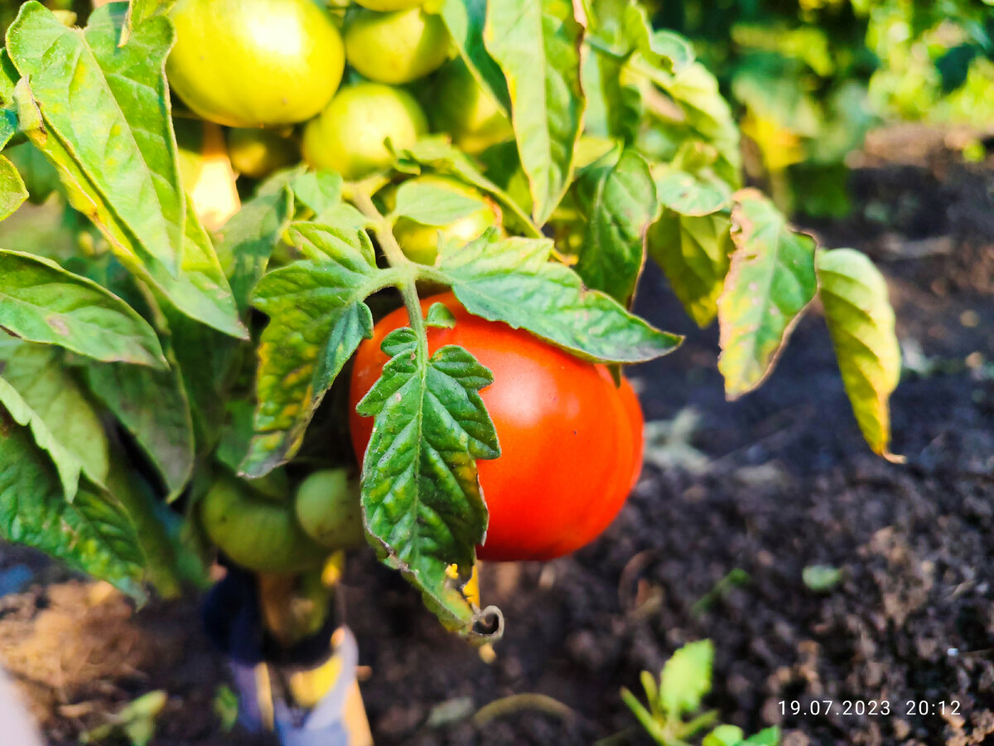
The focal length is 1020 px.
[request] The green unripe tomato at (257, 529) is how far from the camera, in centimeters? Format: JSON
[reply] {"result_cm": 33.4}
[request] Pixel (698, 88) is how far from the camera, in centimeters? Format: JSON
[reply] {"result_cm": 32.9}
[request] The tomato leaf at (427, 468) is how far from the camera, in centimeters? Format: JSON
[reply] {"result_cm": 25.1}
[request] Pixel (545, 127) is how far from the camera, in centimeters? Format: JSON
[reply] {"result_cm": 27.9}
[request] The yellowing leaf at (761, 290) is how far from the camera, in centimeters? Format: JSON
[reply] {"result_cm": 28.6}
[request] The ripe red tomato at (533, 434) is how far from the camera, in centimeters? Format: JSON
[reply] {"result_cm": 27.2}
